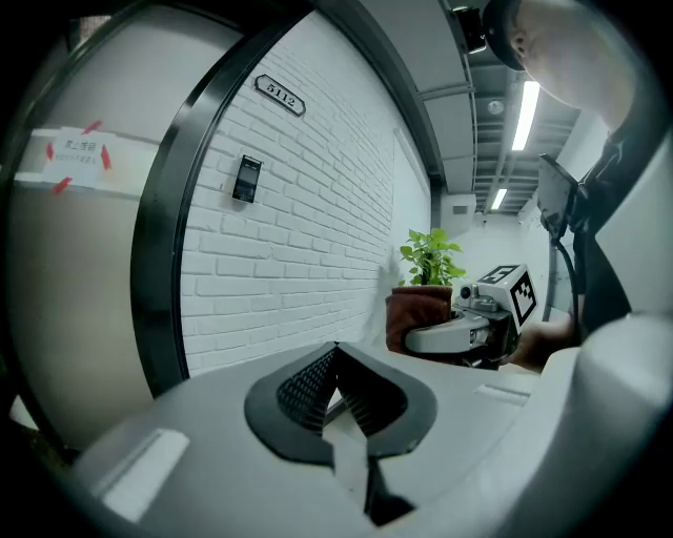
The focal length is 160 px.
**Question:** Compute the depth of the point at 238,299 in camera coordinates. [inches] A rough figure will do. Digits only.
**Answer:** 19

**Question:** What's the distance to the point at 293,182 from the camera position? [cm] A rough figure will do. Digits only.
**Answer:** 59

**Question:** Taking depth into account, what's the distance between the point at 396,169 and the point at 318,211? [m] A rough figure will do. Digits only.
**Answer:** 1.25

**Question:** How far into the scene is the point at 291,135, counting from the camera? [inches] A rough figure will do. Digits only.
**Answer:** 21

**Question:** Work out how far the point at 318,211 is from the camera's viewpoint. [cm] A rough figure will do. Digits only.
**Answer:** 71

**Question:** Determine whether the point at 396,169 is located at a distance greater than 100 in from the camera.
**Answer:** Nope

